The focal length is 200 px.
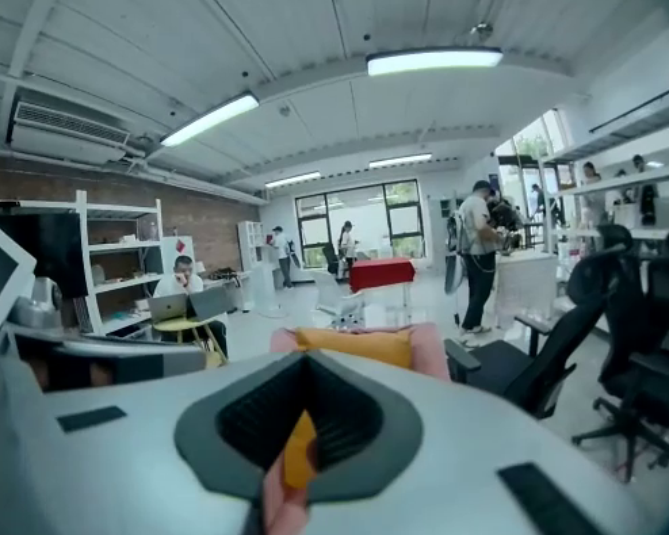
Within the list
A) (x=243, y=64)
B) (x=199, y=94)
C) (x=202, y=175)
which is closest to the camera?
(x=243, y=64)

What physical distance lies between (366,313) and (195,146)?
12.043 feet

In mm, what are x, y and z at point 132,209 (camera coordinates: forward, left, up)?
(1560, 2233, 602)

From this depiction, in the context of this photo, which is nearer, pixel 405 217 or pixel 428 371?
pixel 428 371

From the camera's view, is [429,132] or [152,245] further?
[429,132]

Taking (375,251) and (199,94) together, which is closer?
(199,94)

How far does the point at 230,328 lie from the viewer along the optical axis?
287.6 cm

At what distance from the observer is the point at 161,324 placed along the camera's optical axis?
120.3cm

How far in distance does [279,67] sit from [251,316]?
355.5cm

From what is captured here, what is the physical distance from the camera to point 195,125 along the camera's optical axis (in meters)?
1.370

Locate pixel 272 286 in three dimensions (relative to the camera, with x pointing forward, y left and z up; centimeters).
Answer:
(476.9, 147.6, -47.5)

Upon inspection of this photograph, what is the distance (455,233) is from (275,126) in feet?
8.561

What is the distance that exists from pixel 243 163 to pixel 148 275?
101.72 inches

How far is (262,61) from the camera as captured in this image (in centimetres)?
118.0

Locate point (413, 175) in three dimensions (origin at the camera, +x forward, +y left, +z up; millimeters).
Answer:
(4443, -1923, 2139)

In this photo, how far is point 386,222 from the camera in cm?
462.0

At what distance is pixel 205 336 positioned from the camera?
65.67 inches

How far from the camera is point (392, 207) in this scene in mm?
4631

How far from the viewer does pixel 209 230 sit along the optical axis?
3513mm

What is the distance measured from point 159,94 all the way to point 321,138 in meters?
2.401

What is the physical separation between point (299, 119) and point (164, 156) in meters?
2.171

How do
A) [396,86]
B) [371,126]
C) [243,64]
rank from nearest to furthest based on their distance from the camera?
1. [243,64]
2. [396,86]
3. [371,126]

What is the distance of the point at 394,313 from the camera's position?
3013 millimetres
